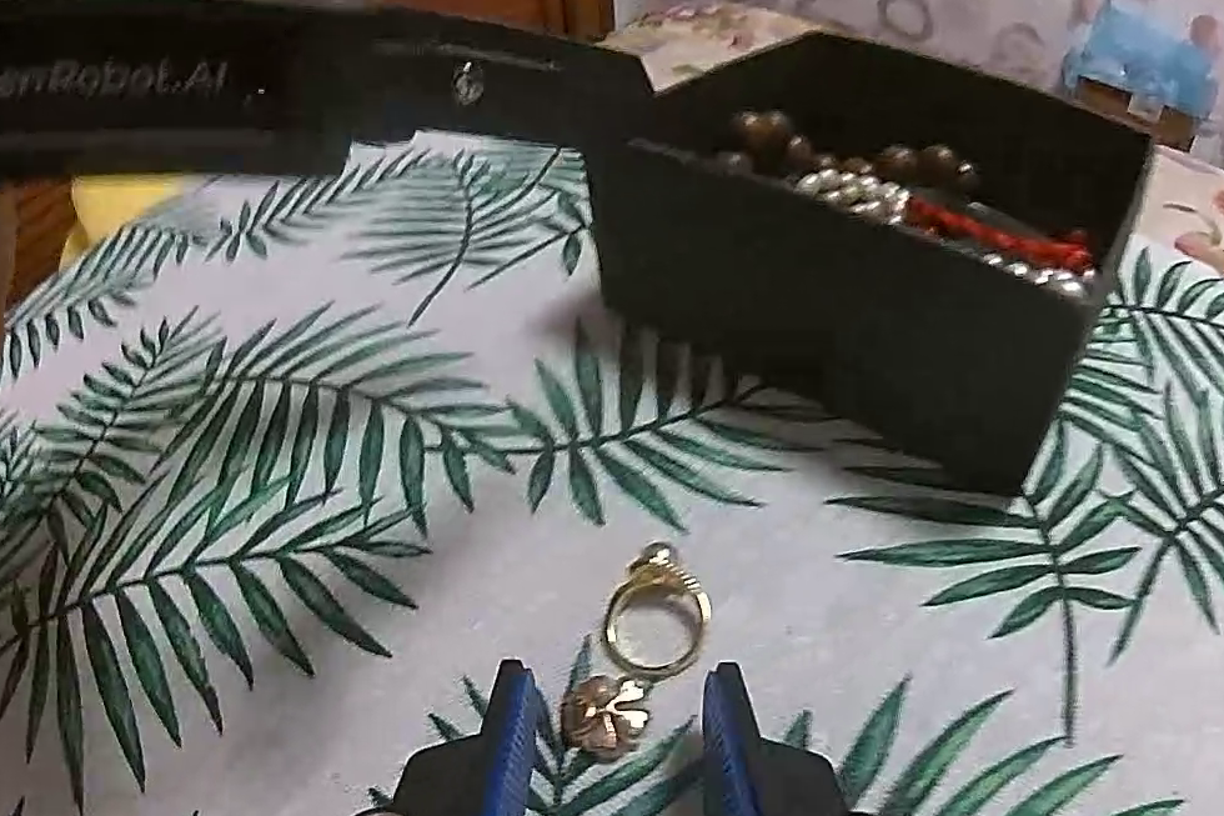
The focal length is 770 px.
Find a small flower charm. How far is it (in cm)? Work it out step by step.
Pixel: (606, 712)
Edges: (561, 717), (648, 717)
Size in pixels = 648 - 561 = 87 px
Real size: about 1.6 cm
Distance = focal length * real size / size in pixels = 770 * 1.6 / 87 = 14.2 cm
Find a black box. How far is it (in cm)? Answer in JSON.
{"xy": [918, 340], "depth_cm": 15.2}
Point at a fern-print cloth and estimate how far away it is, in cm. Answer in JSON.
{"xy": [307, 452], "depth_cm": 19.1}
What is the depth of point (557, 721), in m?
0.139
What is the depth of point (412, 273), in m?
0.243
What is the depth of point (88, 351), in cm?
24.2
